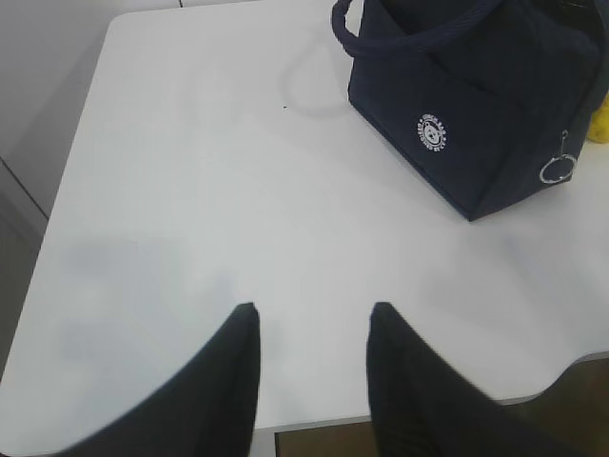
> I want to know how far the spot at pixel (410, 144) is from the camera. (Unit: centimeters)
~44.3 centimeters
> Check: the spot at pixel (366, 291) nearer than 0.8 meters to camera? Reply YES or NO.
YES
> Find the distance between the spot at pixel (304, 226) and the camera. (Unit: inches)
~16.8 inches
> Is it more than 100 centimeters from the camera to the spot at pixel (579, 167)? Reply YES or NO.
NO
